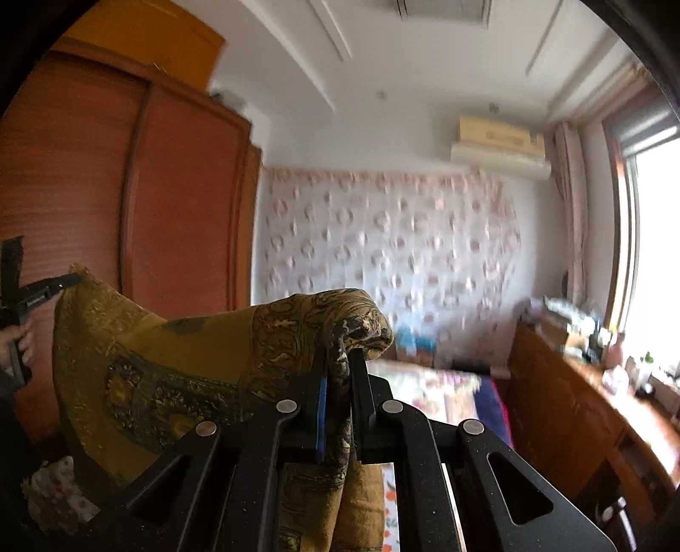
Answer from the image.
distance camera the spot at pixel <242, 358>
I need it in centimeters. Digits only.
13.1
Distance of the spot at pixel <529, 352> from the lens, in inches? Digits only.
55.3
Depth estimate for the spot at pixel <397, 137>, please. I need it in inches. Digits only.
73.4
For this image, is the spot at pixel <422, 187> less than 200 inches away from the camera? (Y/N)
Y
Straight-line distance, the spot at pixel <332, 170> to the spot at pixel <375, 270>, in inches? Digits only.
35.7
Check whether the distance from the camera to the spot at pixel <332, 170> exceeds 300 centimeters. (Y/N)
N
